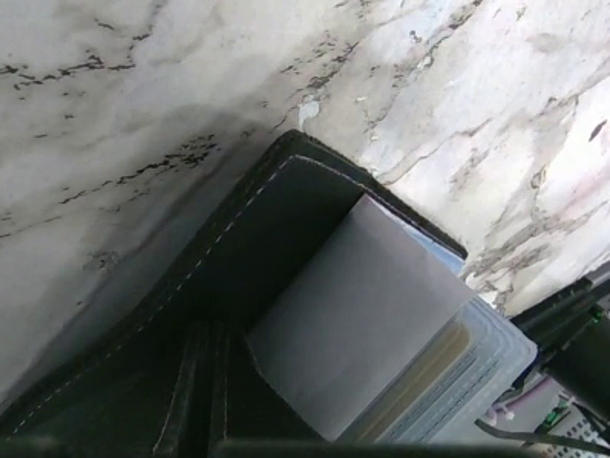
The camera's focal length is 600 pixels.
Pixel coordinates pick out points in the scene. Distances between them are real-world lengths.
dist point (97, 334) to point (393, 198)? That's roughly 8.5cm.
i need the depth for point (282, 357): It's roughly 14.4cm from the lens.
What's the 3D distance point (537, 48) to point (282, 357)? approx 11.2cm
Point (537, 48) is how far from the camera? Depth: 17.7cm.
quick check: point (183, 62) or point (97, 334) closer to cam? Point (183, 62) is closer to the camera.
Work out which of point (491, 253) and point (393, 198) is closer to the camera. That's point (393, 198).
